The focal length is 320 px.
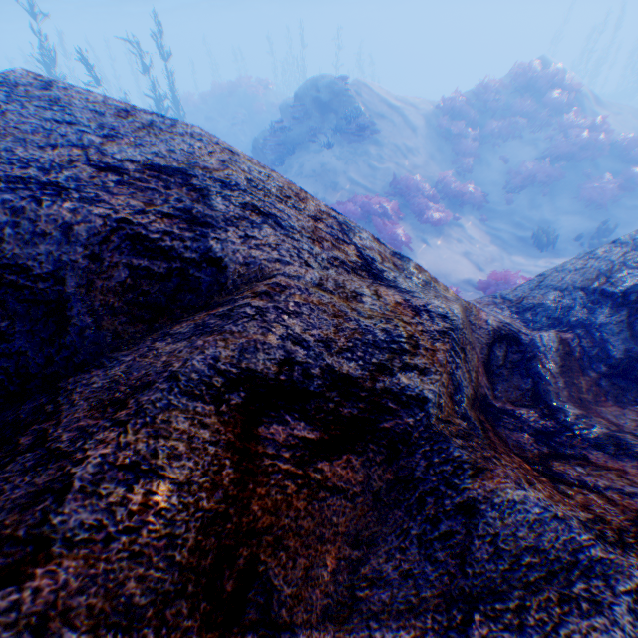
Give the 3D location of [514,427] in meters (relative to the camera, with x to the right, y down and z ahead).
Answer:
(1.45, 0.80, 2.36)

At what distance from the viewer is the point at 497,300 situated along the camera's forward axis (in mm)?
4180

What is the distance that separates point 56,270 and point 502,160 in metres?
17.6

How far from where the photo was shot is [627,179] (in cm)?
1267

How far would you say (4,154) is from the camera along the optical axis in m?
1.46

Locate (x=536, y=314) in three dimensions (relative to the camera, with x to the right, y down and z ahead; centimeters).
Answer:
(252, -5, 369)

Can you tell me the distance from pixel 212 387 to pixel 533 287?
439 cm

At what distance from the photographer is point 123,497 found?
33.2 inches

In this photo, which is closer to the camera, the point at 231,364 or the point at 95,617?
the point at 95,617

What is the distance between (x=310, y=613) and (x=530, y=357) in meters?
2.79

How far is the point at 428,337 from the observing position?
166 centimetres

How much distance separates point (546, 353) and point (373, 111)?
612 inches

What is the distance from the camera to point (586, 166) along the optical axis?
43.9 feet

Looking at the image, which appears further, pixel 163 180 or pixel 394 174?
pixel 394 174

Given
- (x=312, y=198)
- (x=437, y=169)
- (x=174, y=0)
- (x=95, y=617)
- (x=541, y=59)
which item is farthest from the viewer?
(x=174, y=0)

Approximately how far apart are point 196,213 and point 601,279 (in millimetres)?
4364

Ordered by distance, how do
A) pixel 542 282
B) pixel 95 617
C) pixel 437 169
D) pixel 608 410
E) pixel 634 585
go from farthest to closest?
1. pixel 437 169
2. pixel 542 282
3. pixel 608 410
4. pixel 634 585
5. pixel 95 617

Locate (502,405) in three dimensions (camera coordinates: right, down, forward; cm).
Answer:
(150, 70, 259)

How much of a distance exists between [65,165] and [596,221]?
16.5m

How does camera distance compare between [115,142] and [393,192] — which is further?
[393,192]

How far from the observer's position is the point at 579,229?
12.5 metres

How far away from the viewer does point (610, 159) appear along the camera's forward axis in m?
13.3

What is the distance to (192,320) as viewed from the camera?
141 centimetres
